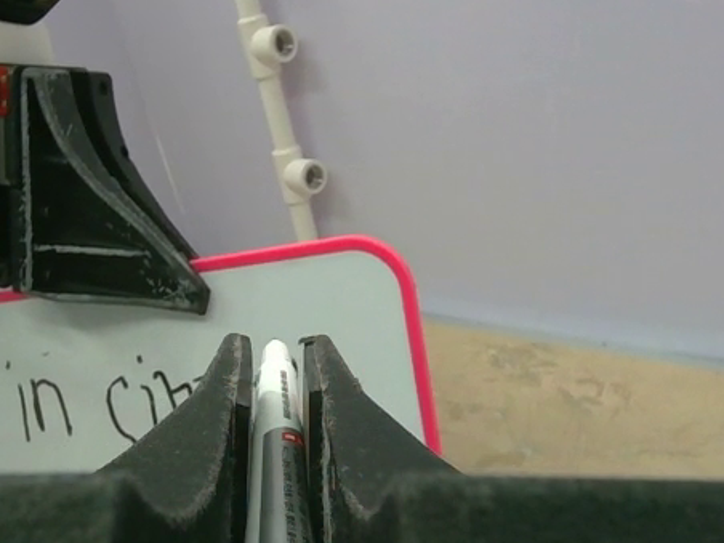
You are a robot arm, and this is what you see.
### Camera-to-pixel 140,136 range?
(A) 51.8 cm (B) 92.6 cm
B

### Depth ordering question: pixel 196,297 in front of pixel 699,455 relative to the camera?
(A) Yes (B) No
A

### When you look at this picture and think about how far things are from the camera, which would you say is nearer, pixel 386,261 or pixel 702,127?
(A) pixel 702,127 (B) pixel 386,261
B

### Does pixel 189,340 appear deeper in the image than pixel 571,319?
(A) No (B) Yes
A

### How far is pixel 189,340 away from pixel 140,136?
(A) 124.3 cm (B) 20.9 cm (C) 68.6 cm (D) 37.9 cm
C

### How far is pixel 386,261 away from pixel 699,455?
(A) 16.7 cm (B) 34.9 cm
B

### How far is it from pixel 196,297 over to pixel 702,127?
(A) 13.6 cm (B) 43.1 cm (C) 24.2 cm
B

